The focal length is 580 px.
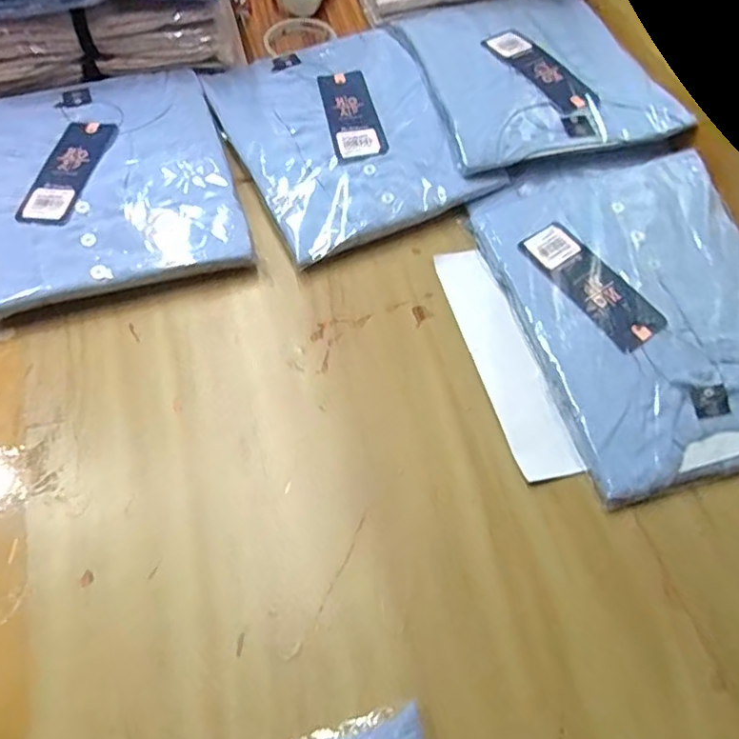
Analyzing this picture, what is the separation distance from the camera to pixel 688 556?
379mm

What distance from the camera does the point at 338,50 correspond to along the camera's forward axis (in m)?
0.591

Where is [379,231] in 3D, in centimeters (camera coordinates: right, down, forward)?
(0.8, -11.6, 48.5)

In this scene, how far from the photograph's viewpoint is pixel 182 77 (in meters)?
0.551

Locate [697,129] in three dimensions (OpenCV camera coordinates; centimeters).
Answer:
(28.5, -20.9, 50.6)

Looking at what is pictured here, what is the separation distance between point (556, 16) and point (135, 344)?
532mm

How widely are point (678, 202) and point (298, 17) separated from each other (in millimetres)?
459

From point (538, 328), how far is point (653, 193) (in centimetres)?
17.1

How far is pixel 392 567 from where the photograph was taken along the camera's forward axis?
1.204ft

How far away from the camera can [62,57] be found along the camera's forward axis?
53.4 cm

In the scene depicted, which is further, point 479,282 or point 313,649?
point 479,282

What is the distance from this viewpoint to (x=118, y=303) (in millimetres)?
454

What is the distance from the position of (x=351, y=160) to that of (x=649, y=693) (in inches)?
17.30

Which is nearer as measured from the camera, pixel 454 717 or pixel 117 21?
pixel 454 717

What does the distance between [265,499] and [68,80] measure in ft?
1.511

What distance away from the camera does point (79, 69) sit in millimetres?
550

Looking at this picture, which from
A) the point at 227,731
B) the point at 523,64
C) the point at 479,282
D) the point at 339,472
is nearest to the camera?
the point at 227,731

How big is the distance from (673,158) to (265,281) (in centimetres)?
36.7

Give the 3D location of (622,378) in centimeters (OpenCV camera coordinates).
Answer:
(18.0, 0.6, 41.8)

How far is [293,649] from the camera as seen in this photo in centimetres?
34.4

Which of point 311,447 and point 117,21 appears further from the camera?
point 117,21

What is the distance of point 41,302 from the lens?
0.425m

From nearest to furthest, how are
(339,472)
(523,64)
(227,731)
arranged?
(227,731) < (339,472) < (523,64)
